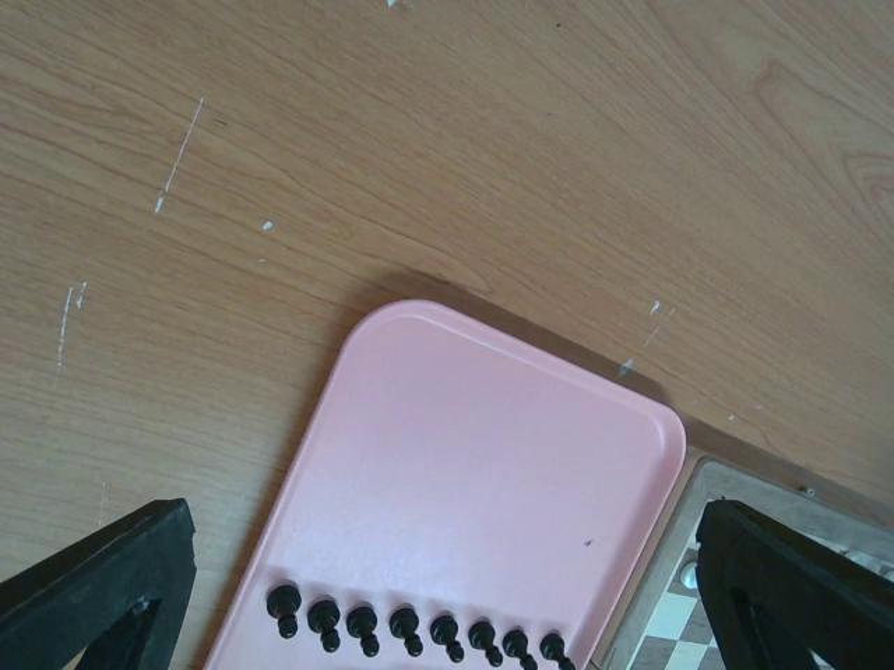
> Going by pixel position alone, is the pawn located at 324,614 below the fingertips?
yes
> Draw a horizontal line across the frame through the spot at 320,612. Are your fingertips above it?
yes
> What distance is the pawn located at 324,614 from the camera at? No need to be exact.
approx. 0.26m
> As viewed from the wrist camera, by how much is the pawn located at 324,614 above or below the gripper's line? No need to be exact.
down 0.16m
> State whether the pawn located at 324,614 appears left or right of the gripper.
left
